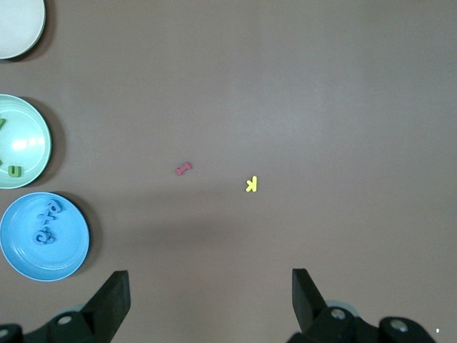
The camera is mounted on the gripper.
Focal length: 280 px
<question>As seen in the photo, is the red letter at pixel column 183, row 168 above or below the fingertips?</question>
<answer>The red letter at pixel column 183, row 168 appears above the fingertips in the photo.</answer>
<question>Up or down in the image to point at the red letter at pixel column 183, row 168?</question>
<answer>Nudge it up.</answer>
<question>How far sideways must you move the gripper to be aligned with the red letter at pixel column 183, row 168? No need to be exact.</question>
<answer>My estimate is 8 cm left.</answer>
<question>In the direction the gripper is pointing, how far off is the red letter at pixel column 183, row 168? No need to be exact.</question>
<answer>The red letter at pixel column 183, row 168: 43 cm.</answer>
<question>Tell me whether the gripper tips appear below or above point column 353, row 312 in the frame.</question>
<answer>The gripper tips appear above point column 353, row 312 in the frame.</answer>
